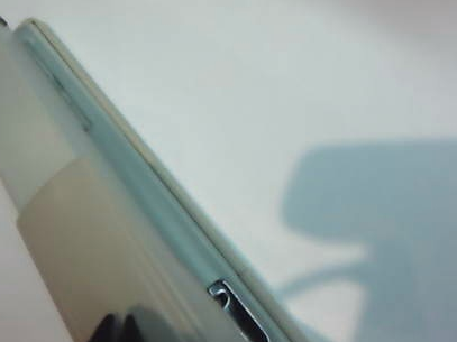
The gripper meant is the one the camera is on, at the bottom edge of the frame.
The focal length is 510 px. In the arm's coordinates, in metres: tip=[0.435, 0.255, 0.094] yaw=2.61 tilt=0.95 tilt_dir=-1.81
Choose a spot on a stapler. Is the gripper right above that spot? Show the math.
Stapler: pixel (128, 245)
Going straight down, the gripper lands at: (136, 328)
Gap right in the picture: about -0.004 m
Gap up in the picture: about 0.016 m
Picture right, in the arm's axes = (cos(yaw), sin(yaw)) = (cos(2.61), sin(2.61)) = (-0.862, 0.507)
Picture up, in the arm's axes = (-sin(yaw), cos(yaw)) = (-0.507, -0.862)
Move = gap right * picture right + gap up * picture up = -0.004 * (-0.862, 0.507) + 0.016 * (-0.507, -0.862) = (-0.005, -0.016) m
Goal = tip + move = (0.435, 0.255) + (-0.005, -0.016) = (0.430, 0.239) m
Length of the move = sqrt((-0.005)^2 + (-0.016)^2) = 0.017 m
Lined up (within 0.02 m)? 0.017 < 0.02, so yes
